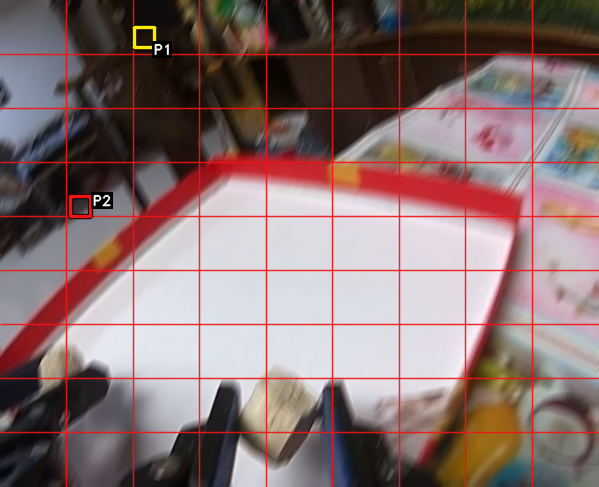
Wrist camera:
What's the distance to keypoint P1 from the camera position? 93.2 cm.
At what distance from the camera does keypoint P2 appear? 331.1 cm.
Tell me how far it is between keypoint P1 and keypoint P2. 292.9 cm.
